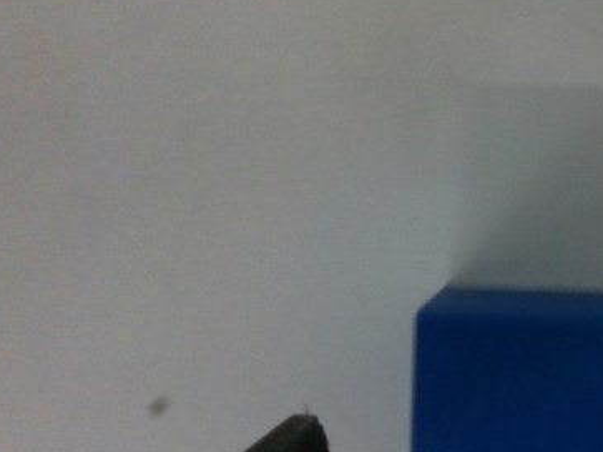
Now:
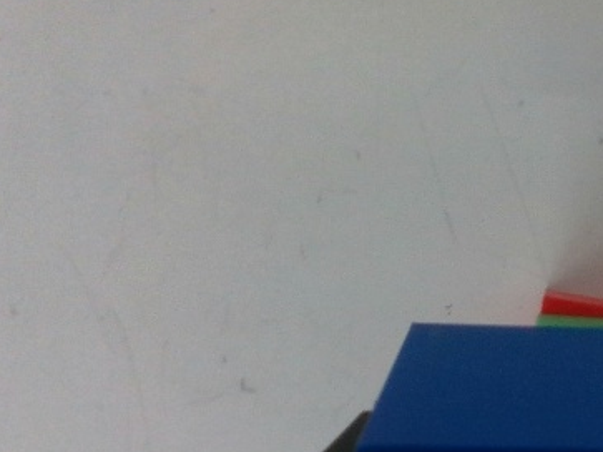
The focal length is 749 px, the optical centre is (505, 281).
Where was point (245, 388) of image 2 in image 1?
out of view
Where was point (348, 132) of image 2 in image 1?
out of view
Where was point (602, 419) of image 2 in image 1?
on the gripper
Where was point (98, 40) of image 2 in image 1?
out of view
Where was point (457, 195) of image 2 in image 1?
out of view
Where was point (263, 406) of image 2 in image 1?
out of view
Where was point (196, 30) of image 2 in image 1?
out of view
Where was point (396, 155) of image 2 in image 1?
out of view
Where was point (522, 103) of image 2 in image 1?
out of view
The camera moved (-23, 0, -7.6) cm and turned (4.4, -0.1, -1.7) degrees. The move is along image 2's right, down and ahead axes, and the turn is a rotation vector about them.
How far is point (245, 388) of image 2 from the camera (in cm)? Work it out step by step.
Same point in image 1: out of view, so can't triangulate
Depth by eye: about 24.4 cm
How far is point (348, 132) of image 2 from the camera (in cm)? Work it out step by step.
Same point in image 1: out of view, so can't triangulate
Depth by eye: about 24.7 cm
